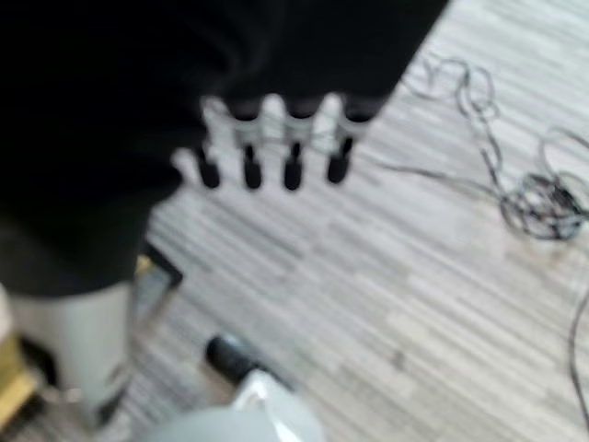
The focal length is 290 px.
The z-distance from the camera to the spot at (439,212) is 0.77 meters.
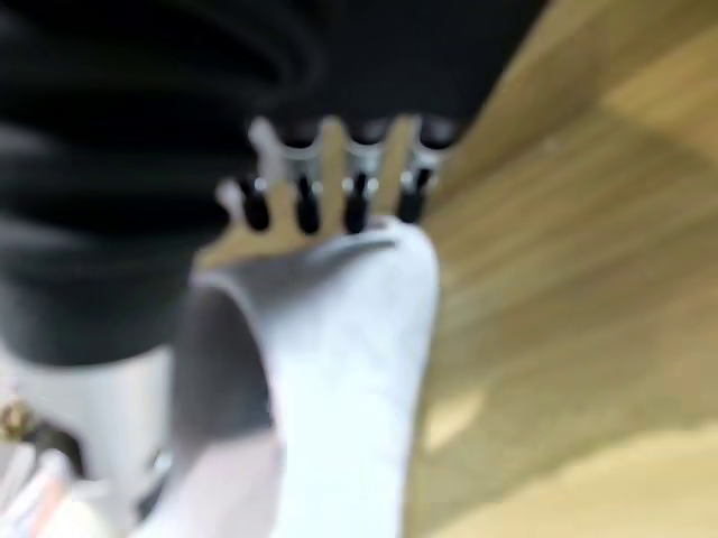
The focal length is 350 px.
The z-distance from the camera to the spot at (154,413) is 0.14 meters.
